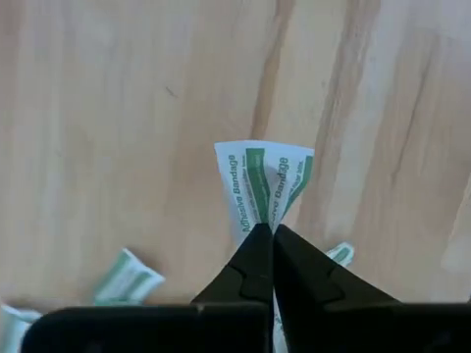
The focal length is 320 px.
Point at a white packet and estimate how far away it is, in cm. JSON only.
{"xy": [266, 167], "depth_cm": 10.4}
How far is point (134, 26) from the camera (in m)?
0.180
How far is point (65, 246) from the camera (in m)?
0.198
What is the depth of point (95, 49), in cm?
17.8
